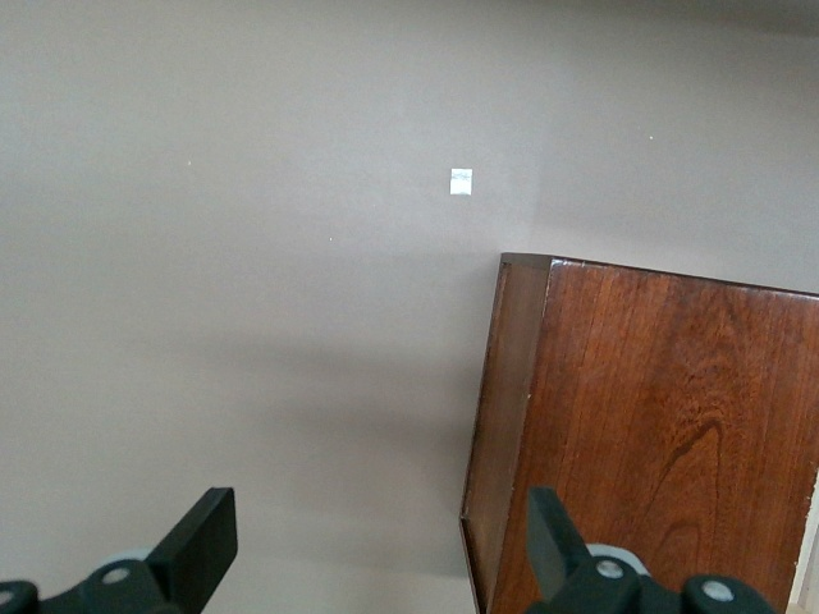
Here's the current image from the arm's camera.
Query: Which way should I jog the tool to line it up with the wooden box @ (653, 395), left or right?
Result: right
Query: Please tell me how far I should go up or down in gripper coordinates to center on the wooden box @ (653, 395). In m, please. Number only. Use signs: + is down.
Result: 0.025
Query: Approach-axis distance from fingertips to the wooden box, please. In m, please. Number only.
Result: 0.233
